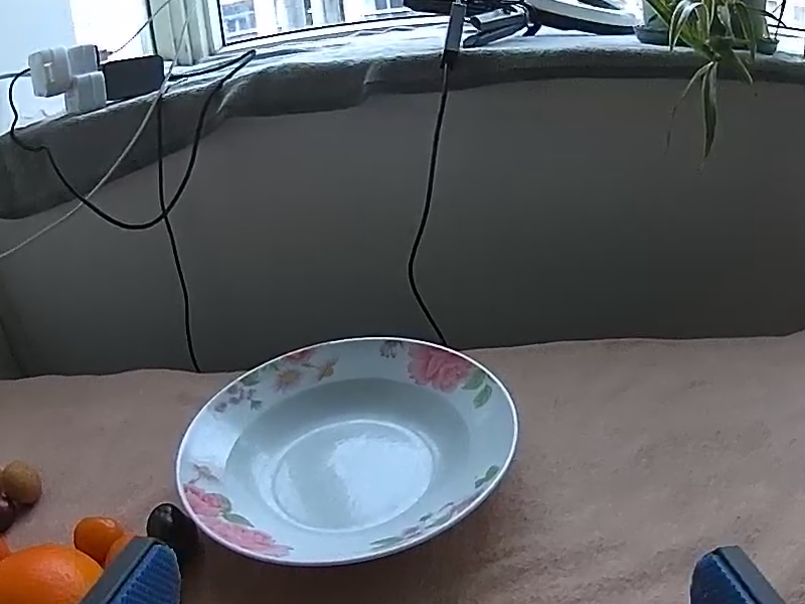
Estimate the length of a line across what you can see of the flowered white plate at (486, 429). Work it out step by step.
Actual size ≈ 17.7 cm
Edge pixels: (173, 473), (519, 430)
Apparent size = √((519 − 173)² + (473 − 430)²) = 349 px
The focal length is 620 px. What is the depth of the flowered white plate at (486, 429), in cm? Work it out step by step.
Depth = focal length × actual size ÷ apparent size = 620 × 17.7 ÷ 349 = 31.4 cm
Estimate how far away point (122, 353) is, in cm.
59.5
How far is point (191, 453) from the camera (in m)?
0.311
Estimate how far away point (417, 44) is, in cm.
51.8
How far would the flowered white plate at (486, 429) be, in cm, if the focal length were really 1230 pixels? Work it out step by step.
Depth = focal length × actual size ÷ apparent size = 1230 × 17.7 ÷ 349 = 62.4 cm
